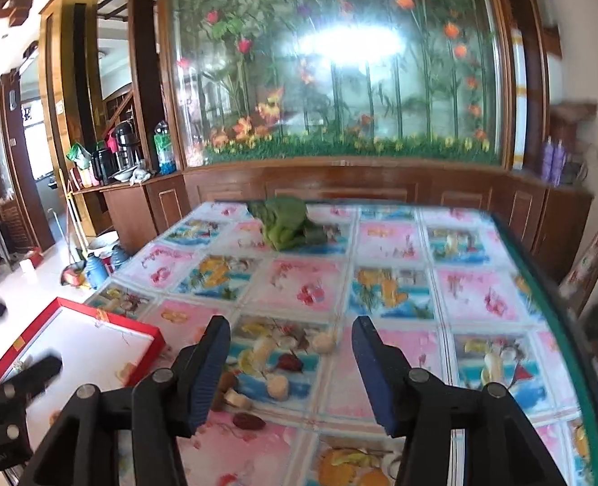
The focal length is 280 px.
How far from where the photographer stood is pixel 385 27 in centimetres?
97.7

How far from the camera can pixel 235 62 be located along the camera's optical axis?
1.189 metres

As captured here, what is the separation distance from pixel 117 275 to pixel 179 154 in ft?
3.819

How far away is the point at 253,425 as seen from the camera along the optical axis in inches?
8.60

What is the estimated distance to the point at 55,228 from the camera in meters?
2.665

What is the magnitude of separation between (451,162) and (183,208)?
1.488m

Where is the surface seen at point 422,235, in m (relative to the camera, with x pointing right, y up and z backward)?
(0.248, 0.015, -0.521)

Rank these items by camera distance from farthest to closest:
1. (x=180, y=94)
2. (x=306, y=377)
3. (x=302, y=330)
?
(x=180, y=94) → (x=302, y=330) → (x=306, y=377)

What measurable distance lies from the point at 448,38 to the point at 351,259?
50.95 inches

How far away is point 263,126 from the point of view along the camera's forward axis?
1317mm

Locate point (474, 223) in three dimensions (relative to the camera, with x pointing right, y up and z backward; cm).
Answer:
(39.2, 4.6, -53.2)

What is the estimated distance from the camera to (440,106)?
1125mm

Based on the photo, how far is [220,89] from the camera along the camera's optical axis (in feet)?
4.173

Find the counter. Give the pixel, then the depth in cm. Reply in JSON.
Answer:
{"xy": [384, 287], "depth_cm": 39.9}

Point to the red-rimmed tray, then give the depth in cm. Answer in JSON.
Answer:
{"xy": [68, 341], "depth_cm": 29.7}

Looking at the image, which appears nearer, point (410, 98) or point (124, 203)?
point (410, 98)

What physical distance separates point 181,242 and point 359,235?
0.379 meters

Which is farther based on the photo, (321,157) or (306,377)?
(321,157)

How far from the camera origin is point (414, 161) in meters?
1.195
